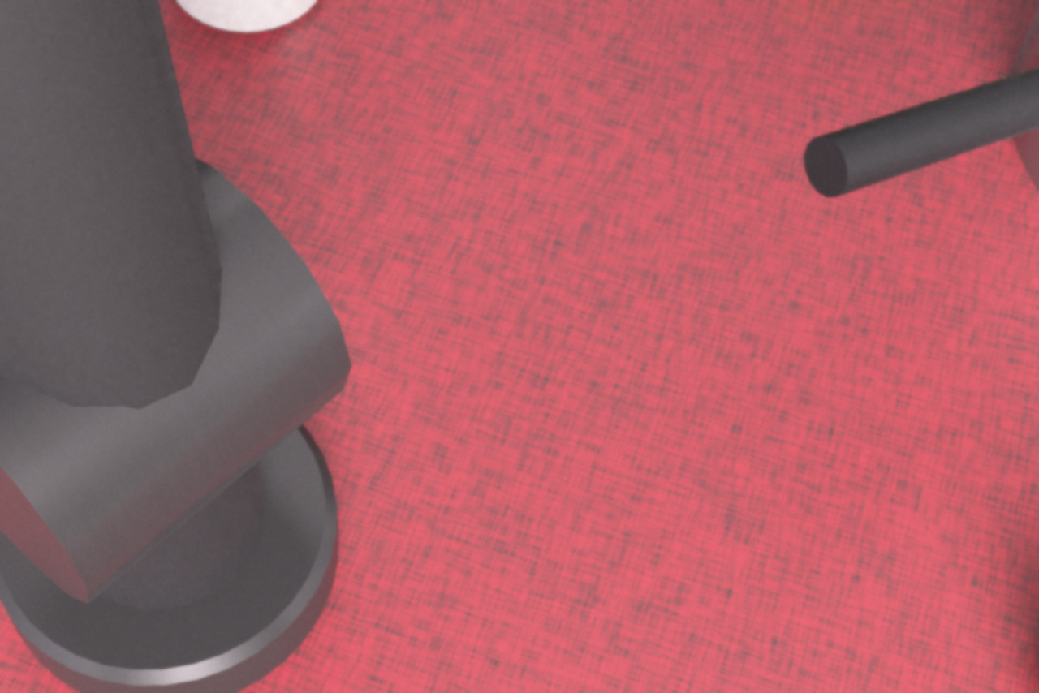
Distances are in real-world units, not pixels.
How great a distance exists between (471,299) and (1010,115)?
0.23 m

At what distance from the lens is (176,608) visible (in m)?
0.55

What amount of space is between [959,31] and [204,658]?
0.47m

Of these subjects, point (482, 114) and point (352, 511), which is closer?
point (352, 511)

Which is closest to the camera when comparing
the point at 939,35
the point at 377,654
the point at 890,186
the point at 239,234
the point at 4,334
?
the point at 4,334

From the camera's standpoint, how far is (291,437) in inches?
23.05

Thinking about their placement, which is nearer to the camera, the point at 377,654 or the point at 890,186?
the point at 377,654

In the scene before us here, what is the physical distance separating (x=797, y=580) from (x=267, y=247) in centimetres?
26.4

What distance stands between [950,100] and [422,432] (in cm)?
23.7

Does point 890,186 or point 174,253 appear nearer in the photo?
point 174,253

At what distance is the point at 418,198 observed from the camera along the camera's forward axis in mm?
689

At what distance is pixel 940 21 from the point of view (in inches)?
30.08

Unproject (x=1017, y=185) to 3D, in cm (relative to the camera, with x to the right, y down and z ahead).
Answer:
(22.5, -7.3, 71.5)

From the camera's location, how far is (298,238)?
673 millimetres

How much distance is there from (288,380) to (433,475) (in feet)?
0.54

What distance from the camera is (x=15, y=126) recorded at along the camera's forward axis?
13.25 inches

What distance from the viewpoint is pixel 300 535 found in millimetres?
566

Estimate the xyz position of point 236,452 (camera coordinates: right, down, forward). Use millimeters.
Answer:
(-83, 31, 463)

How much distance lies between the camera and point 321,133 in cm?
70.3

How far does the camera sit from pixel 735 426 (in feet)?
2.10

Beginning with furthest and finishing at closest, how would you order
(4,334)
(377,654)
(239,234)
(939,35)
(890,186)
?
(939,35) → (890,186) → (377,654) → (239,234) → (4,334)

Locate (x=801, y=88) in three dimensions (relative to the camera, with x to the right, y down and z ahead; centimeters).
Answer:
(13.1, -12.0, 73.6)

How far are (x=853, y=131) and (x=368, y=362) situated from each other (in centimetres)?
21.9
